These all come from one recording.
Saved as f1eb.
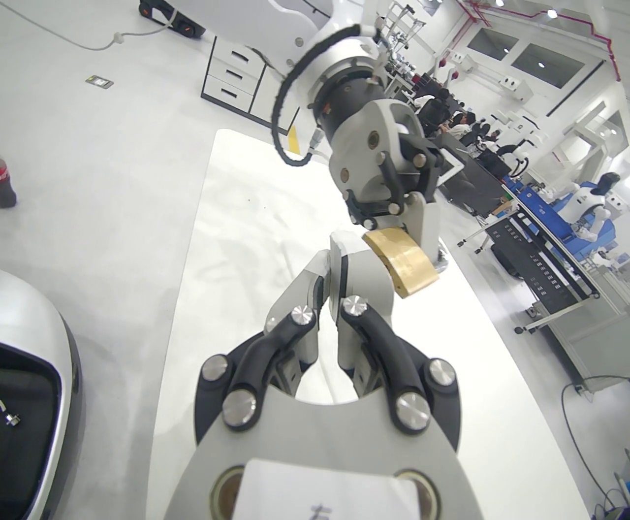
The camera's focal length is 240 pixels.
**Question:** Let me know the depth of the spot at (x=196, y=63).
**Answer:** Approx. 235 cm

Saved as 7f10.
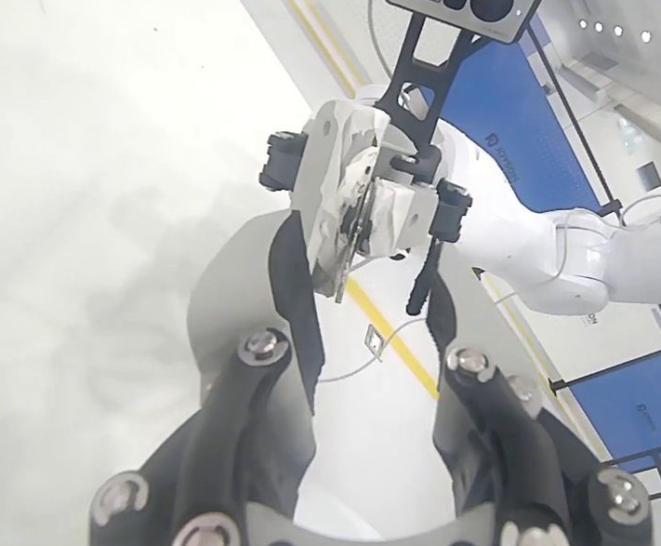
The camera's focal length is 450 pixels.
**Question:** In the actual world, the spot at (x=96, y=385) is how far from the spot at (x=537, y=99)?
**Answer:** Approx. 298 cm

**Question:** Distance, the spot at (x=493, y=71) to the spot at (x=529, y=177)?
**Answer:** Approx. 74 cm

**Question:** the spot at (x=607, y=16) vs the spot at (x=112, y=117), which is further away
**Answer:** The spot at (x=607, y=16)

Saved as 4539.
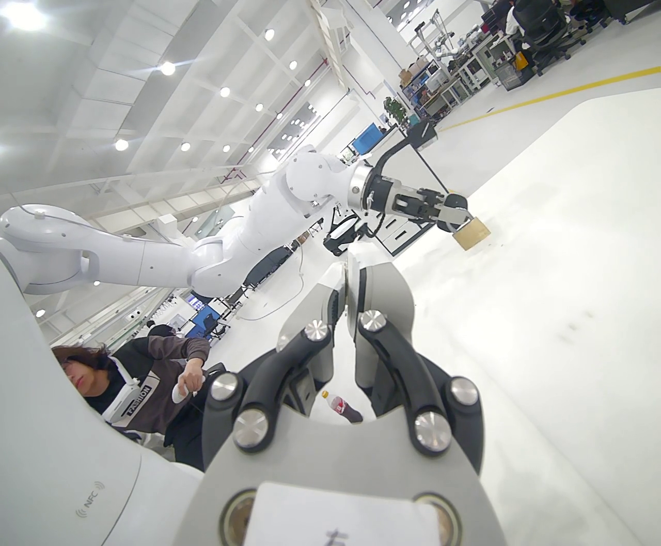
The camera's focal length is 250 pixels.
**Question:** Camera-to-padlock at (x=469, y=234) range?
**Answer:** Approx. 39 cm

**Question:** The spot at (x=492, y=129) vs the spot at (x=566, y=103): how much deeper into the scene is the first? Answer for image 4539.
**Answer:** Approx. 92 cm

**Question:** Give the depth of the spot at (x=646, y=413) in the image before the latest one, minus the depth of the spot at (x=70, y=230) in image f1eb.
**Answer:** 281 cm

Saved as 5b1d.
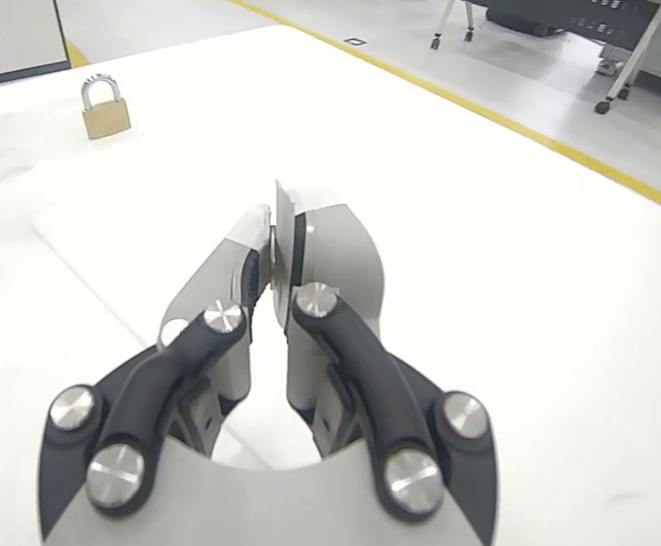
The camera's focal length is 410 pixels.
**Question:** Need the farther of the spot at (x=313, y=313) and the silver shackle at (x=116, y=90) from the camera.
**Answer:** The silver shackle at (x=116, y=90)

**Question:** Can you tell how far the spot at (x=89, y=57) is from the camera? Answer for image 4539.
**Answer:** Approx. 243 cm

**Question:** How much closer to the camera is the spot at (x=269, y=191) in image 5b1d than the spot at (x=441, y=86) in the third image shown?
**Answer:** 483 cm

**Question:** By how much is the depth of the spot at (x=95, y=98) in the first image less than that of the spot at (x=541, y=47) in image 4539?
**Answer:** 141 cm

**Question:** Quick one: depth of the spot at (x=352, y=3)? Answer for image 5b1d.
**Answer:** Approx. 300 cm

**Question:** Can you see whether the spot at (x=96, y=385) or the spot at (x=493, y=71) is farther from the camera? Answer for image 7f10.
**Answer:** The spot at (x=493, y=71)

